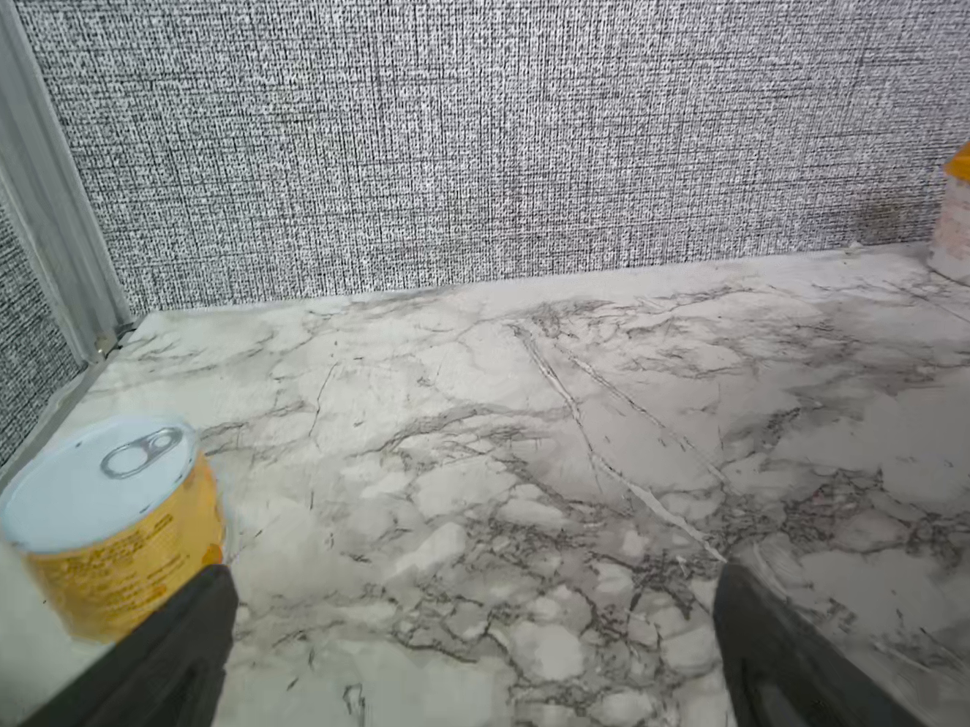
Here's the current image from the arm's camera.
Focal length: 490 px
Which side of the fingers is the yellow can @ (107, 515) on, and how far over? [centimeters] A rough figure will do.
That's 14 cm left.
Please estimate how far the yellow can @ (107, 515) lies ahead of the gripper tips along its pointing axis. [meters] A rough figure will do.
Approx. 0.08 m.
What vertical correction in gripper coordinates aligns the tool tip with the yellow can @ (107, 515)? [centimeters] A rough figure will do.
Go 7 cm down.
